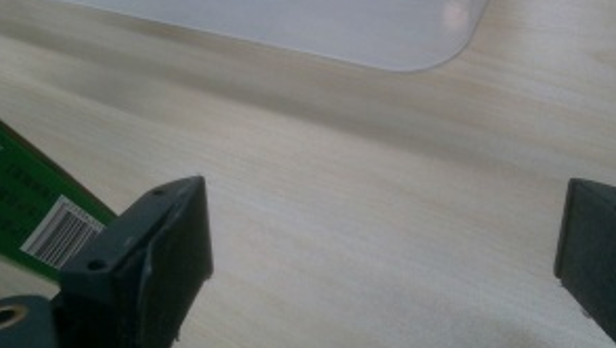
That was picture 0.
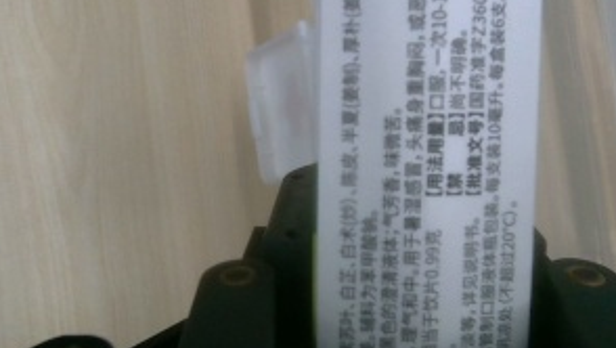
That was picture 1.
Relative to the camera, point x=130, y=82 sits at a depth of 29 cm.
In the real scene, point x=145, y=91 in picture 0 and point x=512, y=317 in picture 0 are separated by 18 cm, point to point.
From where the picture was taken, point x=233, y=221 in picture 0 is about 17 cm away.
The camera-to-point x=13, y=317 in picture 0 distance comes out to 6 cm.
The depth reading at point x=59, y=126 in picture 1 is 28 cm.
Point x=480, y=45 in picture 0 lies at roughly 19 cm from the camera.
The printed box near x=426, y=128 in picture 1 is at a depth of 6 cm.
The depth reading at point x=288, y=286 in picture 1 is 8 cm.
